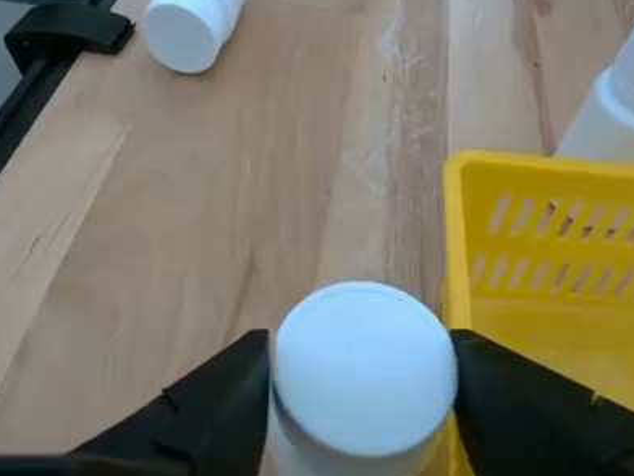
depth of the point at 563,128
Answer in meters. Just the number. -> 0.244
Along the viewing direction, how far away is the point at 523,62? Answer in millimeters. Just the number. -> 272
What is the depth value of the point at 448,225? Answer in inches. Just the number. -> 5.3
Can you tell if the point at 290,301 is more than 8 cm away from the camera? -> yes
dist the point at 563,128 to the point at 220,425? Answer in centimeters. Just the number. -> 22.9
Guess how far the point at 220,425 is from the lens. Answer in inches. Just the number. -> 2.7
